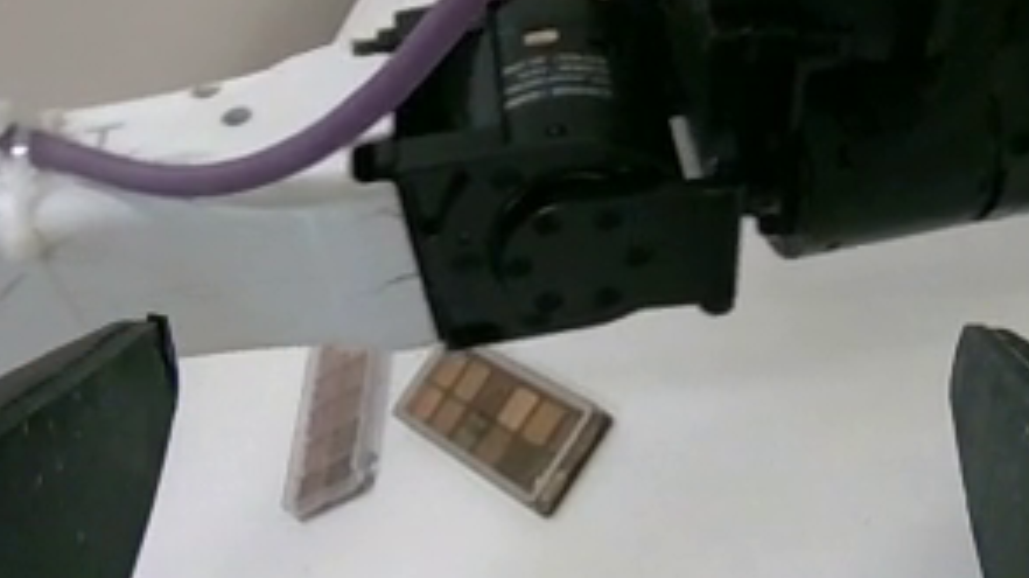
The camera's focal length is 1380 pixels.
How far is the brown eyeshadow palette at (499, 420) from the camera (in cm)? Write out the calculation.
True span ≈ 5.2 cm
Edge pixels: (469, 469), (531, 372)
Span in the image = √((531 − 469)² + (469 − 372)²) = 115 px
Distance = focal length × true span ÷ span in the image = 1380 × 5.2 ÷ 115 = 62.4 cm
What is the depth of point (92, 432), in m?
0.127
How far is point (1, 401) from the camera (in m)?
0.115
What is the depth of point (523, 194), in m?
0.299
